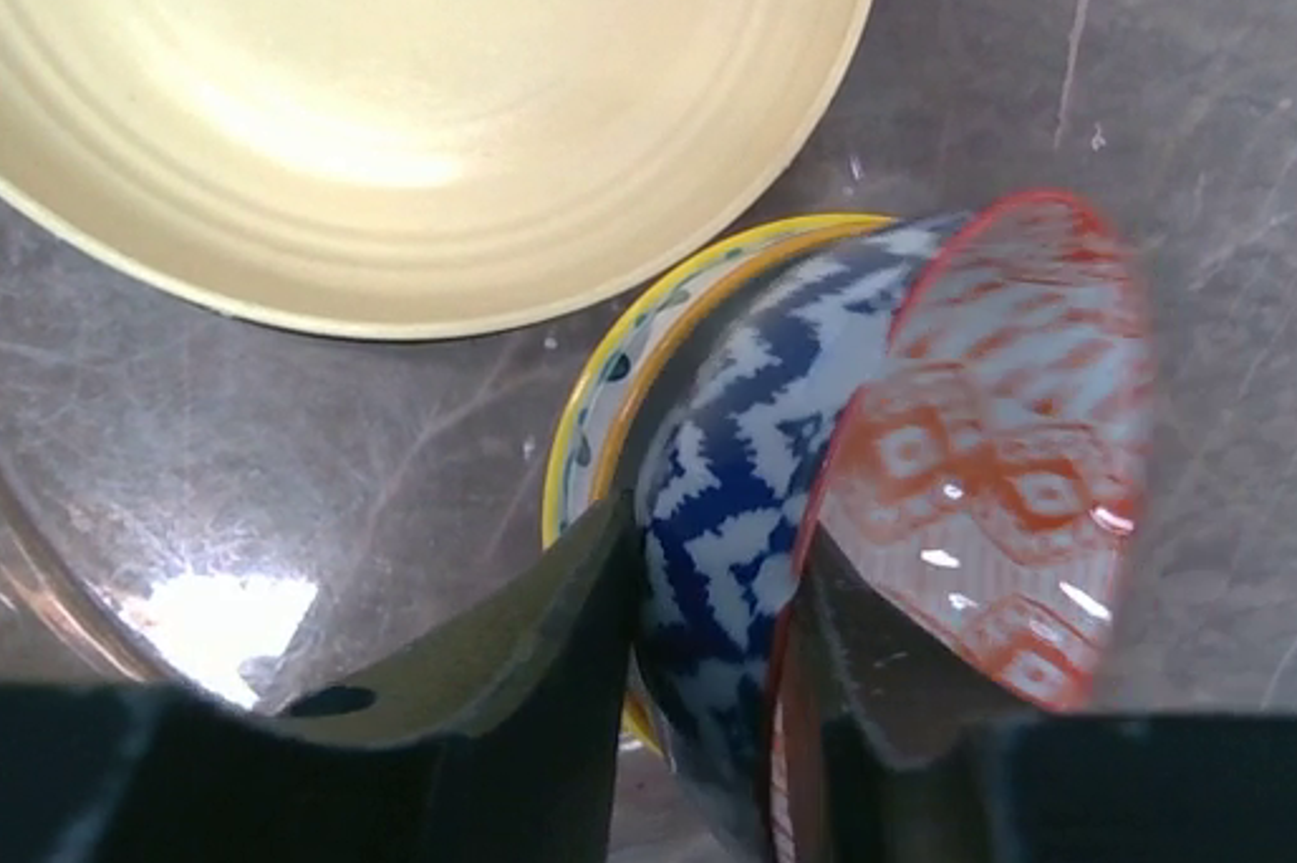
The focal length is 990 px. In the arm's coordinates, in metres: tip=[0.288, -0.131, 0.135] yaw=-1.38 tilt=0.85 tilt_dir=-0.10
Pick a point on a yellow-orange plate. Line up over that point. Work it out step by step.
Yellow-orange plate: at (349, 64)
Spot straight below the gripper: (706, 522)
Gap right in the picture ≈ -0.055 m
Gap up in the picture ≈ 0.083 m
Picture right, in the arm's axes = (cos(yaw), sin(yaw)) = (cos(-1.38), sin(-1.38)) = (0.190, -0.982)
Picture up, in the arm's axes = (-sin(yaw), cos(yaw)) = (0.982, 0.190)
Move = gap right · picture right + gap up · picture up = -0.055 · (0.190, -0.982) + 0.083 · (0.982, 0.190) = (0.071, 0.070) m
Target = tip + move = (0.288, -0.131) + (0.071, 0.070) = (0.359, -0.061) m
Length of the move = √(0.071² + 0.070²) = 0.100 m
Lined up already (within 0.02 m)? 0.100 ≥ 0.02, so no
